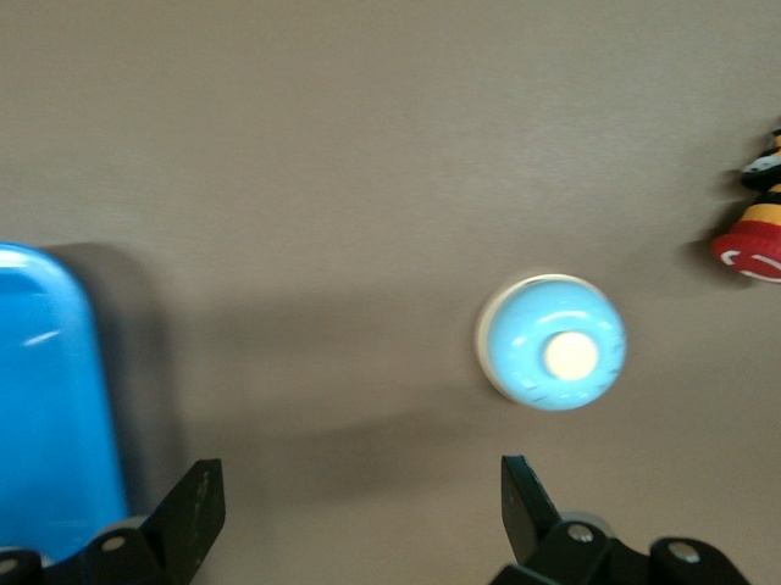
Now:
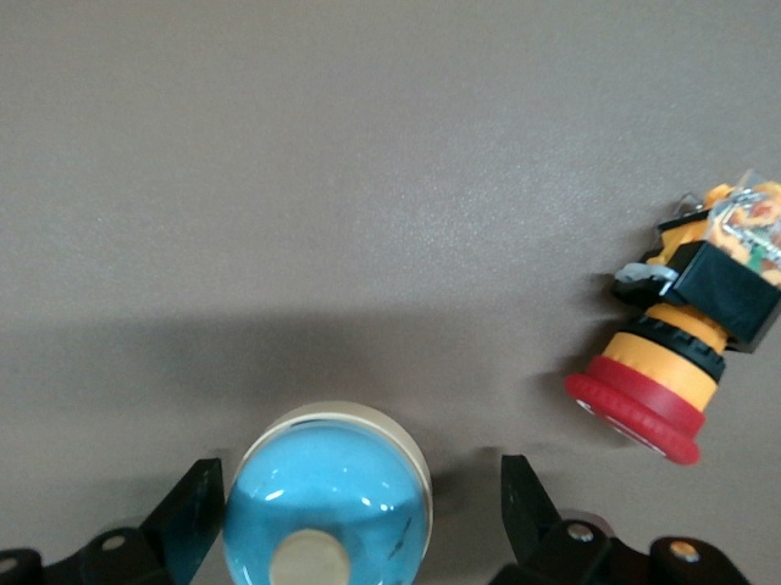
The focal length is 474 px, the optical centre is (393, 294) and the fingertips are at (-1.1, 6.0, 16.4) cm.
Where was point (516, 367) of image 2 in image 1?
[672, 239]
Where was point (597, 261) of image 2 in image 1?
[727, 161]
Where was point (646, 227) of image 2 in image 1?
[762, 134]
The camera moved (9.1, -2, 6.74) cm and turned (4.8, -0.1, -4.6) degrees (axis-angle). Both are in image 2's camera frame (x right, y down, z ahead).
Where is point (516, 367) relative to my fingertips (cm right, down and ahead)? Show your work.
In image 1: (672, 239)
Lens distortion: small
With the camera's turn undone = (672, 239) rotated by (-4.8, 0.1, 4.6) degrees = (674, 301)
Disparity in x = 674 − 516 = 158 px
Pixels from centre = 674 − 393 = 281 px
Depth = (focal length × move right − pixels from centre × move ahead) ÷ disparity = (474 × 9.1 − 281 × 6.74) ÷ 158 = (4313.4 − 1893.94) ÷ 158 = 2419.46 ÷ 158 = 15.3 cm
Right of the camera = (x − centre x) × depth ÷ focal length = (516 − 393) × 15.3 ÷ 474 = 4.0 cm
Down from the camera = (y − centre y) × depth ÷ focal length = (367 − 294) × 15.3 ÷ 474 = 2.4 cm
Offset = (right, down, depth) − fingertips = (4.0, 2.4, 15.3) − (-1.1, 6.0, 16.4) = (5.1, -3.6, -1.1) cm
Would closing now pinch that exact spot? no
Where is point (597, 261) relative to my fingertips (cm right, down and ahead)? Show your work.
In image 1: (727, 161)
Lens distortion: small
With the camera's turn undone = (727, 161) rotated by (-4.8, 0.1, 4.6) degrees = (730, 229)
Disparity in x = 730 − 597 = 133 px
Pixels from centre = 730 − 393 = 337 px
Depth = (focal length × move right − pixels from centre × move ahead) ÷ disparity = (474 × 9.1 − 337 × 6.74) ÷ 133 = (4313.4 − 2271.38) ÷ 133 = 2042.02 ÷ 133 = 15.4 cm
Right of the camera = (x − centre x) × depth ÷ focal length = (597 − 393) × 15.4 ÷ 474 = 6.6 cm
Down from the camera = (y − centre y) × depth ÷ focal length = (261 − 294) × 15.4 ÷ 474 = -1.1 cm
Offset = (right, down, depth) − fingertips = (6.6, -1.1, 15.4) − (-1.1, 6.0, 16.4) = (7.7, -7.1, -1.0) cm
Would closing now pinch that exact spot? no
